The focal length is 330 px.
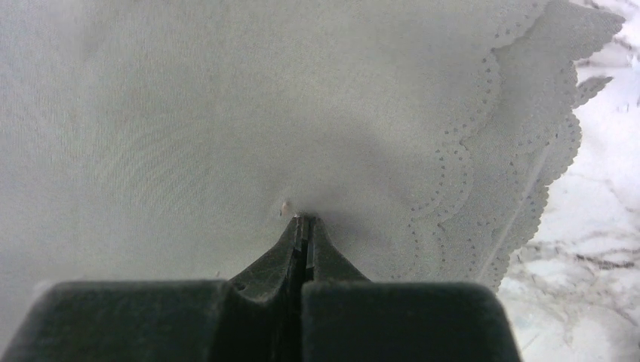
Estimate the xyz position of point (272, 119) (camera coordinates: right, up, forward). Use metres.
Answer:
(-0.021, 0.027, 0.140)

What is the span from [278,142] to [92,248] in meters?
0.12

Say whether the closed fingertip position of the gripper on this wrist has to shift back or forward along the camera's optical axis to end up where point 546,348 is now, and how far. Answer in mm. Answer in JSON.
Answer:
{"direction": "forward", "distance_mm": 34}

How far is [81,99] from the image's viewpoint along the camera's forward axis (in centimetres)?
14.0

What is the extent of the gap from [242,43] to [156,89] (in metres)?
0.04

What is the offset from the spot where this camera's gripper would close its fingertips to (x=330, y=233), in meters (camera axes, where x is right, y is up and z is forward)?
(0.009, -0.005, 0.006)

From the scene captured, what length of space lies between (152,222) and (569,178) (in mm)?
198

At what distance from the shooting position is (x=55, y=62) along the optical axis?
0.13 meters

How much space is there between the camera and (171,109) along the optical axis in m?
0.14

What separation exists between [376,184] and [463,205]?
3.8 cm

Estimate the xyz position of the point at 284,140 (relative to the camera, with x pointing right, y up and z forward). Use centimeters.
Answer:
(-1.7, 1.8, 14.2)

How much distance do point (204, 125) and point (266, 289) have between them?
0.309 ft

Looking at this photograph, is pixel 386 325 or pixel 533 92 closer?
pixel 386 325

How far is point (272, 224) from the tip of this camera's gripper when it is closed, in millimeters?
20

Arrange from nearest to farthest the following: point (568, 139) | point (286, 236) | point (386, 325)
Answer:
point (386, 325) < point (286, 236) < point (568, 139)

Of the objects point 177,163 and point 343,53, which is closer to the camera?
point 343,53

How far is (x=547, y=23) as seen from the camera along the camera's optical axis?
121 mm

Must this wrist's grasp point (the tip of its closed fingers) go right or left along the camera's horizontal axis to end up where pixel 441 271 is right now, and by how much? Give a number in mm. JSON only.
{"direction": "right", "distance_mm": 62}

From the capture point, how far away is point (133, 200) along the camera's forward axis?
0.16 metres

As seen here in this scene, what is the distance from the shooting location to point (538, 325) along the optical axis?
0.18m

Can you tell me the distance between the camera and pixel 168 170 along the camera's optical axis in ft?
0.49

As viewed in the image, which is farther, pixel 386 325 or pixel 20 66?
pixel 20 66

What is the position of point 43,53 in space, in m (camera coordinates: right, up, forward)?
(-0.114, 0.053, 0.132)

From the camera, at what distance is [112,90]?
0.14m

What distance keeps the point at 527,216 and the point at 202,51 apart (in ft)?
0.52

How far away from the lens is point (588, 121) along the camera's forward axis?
137mm

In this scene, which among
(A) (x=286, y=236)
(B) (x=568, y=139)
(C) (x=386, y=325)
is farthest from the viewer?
(B) (x=568, y=139)
